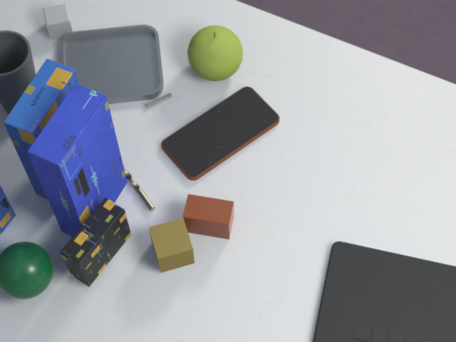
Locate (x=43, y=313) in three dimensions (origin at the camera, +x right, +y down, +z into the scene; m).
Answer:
(-0.216, 0.167, 0.952)

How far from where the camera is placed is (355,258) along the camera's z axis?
0.971m

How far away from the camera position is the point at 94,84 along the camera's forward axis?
3.637 feet

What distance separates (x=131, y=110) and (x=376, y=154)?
32.9 centimetres

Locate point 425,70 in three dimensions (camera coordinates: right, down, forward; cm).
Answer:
(51.5, -26.4, 212.6)

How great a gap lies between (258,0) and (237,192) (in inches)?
51.89

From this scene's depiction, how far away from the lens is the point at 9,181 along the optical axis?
1.039 meters

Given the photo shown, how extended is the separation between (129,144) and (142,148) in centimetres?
1.8

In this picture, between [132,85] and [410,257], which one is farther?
[132,85]

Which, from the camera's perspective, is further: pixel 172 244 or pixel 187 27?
pixel 187 27

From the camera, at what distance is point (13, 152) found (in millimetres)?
1060

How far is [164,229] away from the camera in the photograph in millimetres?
957

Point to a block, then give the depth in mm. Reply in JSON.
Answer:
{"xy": [209, 216], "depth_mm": 965}

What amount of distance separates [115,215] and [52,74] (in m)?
0.174

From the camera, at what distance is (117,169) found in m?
0.984

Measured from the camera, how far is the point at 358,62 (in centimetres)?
112.7

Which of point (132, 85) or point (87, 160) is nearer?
point (87, 160)

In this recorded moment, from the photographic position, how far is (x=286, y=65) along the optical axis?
44.32 inches
